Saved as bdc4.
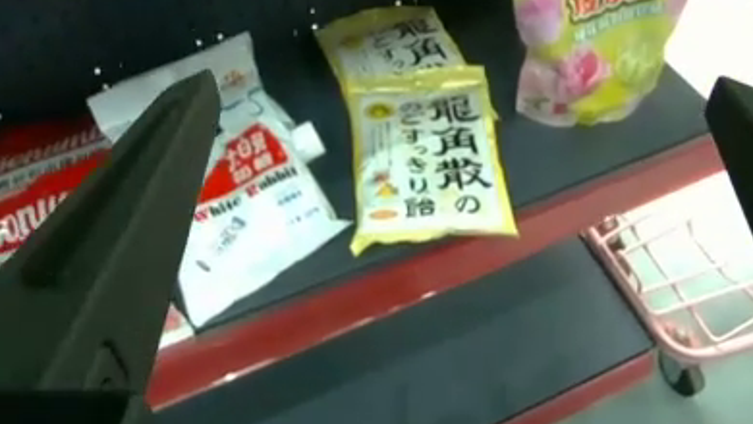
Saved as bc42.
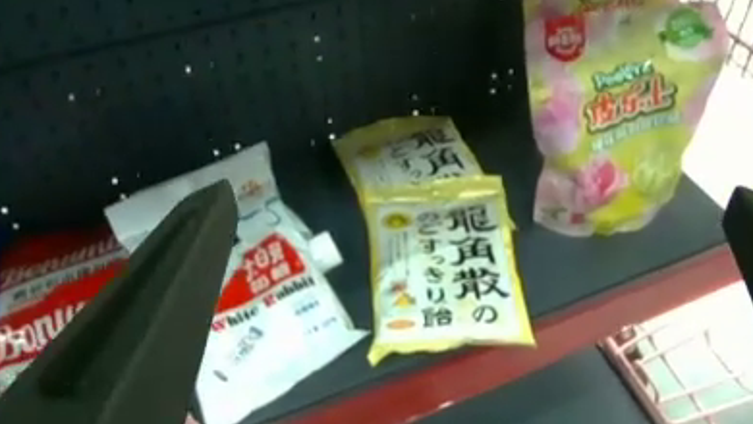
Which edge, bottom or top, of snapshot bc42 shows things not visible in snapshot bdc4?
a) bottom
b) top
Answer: b
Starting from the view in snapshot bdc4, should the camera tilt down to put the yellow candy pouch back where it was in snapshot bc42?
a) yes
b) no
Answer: b
